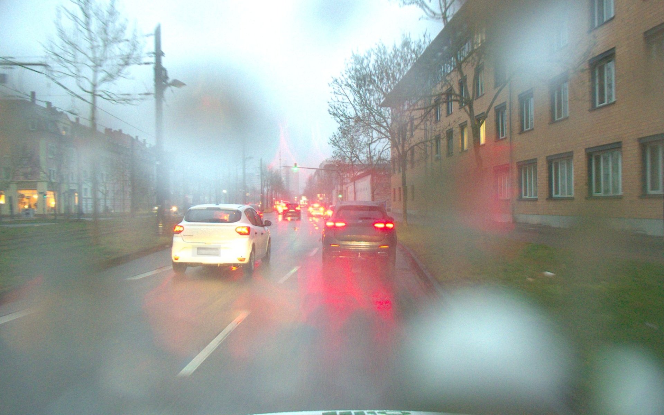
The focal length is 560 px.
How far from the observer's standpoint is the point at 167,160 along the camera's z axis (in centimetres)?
2342

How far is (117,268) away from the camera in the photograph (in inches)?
527

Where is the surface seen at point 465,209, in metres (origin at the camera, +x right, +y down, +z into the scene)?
(9.45, 0.39, 41.15)

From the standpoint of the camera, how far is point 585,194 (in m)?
24.1

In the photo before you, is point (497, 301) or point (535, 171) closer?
point (497, 301)

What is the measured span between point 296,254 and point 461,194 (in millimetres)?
31448

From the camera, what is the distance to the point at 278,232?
1149cm

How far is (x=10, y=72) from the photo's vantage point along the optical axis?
63.0ft

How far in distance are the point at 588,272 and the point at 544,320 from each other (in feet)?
13.7

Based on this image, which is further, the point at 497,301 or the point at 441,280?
the point at 441,280

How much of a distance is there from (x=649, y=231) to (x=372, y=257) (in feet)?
39.8

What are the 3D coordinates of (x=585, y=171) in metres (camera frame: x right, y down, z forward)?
(10.68, -1.34, 24.04)

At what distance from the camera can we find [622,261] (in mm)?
11350

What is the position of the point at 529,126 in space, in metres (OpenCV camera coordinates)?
(10.40, -3.99, 30.21)

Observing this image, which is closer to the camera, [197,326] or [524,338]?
[524,338]

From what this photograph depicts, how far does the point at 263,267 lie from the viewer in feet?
36.9

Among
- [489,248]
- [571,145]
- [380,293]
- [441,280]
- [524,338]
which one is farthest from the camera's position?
[571,145]

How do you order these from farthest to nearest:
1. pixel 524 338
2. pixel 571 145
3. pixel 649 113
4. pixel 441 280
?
pixel 571 145 > pixel 649 113 > pixel 441 280 > pixel 524 338

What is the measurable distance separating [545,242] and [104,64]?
14.3m

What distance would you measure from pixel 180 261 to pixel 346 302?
401 cm

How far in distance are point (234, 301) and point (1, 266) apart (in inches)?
220

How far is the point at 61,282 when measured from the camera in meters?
10.8

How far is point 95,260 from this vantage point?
520 inches
